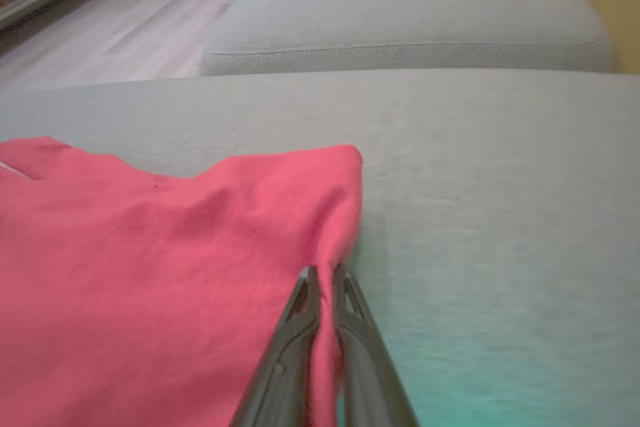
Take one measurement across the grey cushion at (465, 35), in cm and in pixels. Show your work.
True span ~ 50.6 cm
Edge pixels: (210, 37), (606, 34)
Span in pixels = sqrt((606 - 210)**2 + (37 - 34)**2) = 396 px
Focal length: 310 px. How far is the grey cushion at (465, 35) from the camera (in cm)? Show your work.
Distance = focal length * true span / span in pixels = 310 * 50.6 / 396 = 39.6 cm
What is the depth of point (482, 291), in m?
0.116
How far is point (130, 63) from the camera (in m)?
1.290
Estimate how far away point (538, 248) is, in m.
0.124
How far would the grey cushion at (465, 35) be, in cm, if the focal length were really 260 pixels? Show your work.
Distance = focal length * true span / span in pixels = 260 * 50.6 / 396 = 33.2 cm
